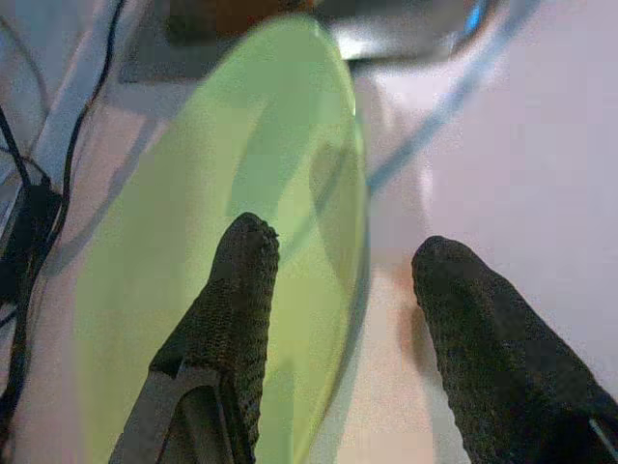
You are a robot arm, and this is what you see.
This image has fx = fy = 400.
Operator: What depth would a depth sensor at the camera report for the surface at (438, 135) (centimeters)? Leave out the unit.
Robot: 13.6
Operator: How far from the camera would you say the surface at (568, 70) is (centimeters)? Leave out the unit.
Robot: 11.6
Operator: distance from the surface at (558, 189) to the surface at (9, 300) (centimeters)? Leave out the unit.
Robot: 50.4
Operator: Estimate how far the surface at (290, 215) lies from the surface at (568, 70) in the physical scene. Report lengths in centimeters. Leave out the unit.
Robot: 10.8
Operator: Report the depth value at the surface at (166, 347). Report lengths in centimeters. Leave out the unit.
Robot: 6.6
